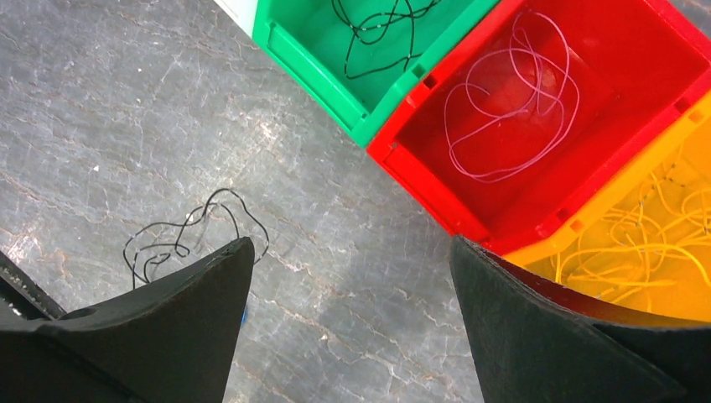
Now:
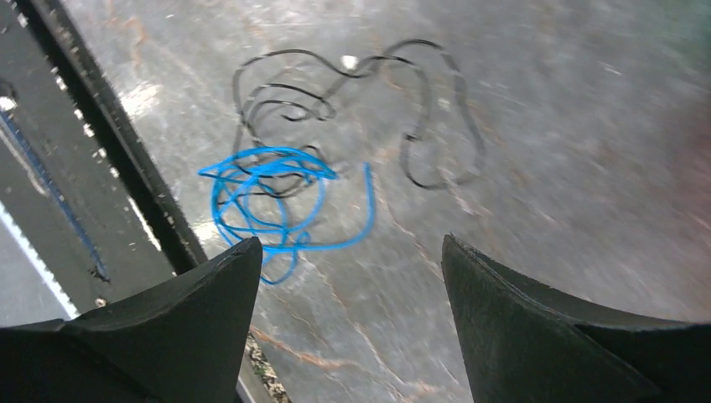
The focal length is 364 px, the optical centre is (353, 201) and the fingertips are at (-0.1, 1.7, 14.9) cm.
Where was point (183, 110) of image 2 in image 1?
[103, 291]
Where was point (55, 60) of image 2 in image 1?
[11, 298]
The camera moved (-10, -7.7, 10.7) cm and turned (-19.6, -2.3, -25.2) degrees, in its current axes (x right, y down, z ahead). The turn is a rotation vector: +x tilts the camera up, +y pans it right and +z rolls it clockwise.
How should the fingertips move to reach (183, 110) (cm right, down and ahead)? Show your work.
Match in image 1: (103, 291)
Lens distortion: small
Without the rotation = (103, 291) rotated by (19.6, 2.3, 25.2) degrees = (130, 56)
Shift in y = 56 − 110 = -54 px
Pixels from centre = 56 − 201 = -145 px
Depth = (focal length × move down − pixels from centre × move ahead) ÷ shift = (364 × (-7.7) − (-145) × 10.7) ÷ (-54) = (-2802.8 − (-1551.5)) ÷ (-54) = -1251.3 ÷ (-54) = 23.2 cm
Right of the camera ≈ -10.9 cm
Down from the camera ≈ -5.9 cm
Offset = (right, down, depth) − fingertips = (-10.9, -5.9, 23.2) − (-0.1, 1.7, 14.9) = (-10.8, -7.6, 8.3) cm
Between the fingers? no
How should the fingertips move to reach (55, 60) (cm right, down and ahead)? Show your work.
Match in image 1: (11, 298)
Lens distortion: small
Without the rotation = (11, 298) rotated by (19.6, 2.3, 25.2) degrees = (44, 23)
Shift in y = 23 − 60 = -37 px
Pixels from centre = 23 − 201 = -178 px
Depth = (focal length × move down − pixels from centre × move ahead) ÷ shift = (364 × (-7.7) − (-178) × 10.7) ÷ (-37) = (-2802.8 − (-1904.6)) ÷ (-37) = -898.2 ÷ (-37) = 24.3 cm
Right of the camera ≈ -20.2 cm
Down from the camera ≈ -9.6 cm
Offset = (right, down, depth) − fingertips = (-20.2, -9.6, 24.3) − (-0.1, 1.7, 14.9) = (-20.1, -11.3, 9.4) cm
Between the fingers? no
